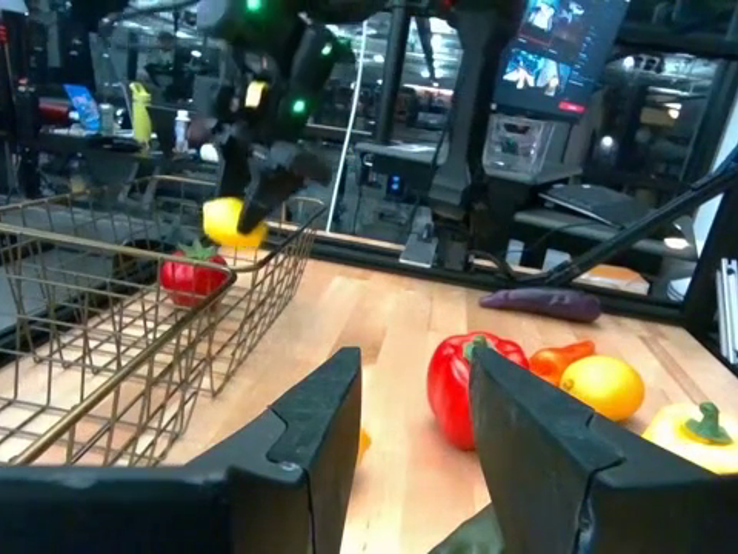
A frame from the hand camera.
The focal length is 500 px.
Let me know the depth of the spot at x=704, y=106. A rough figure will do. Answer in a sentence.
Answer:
Its depth is about 3.5 m.
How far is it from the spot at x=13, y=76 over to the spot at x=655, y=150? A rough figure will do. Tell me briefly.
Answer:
Best guess: 3.9 m.
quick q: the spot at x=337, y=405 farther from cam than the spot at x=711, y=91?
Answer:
no
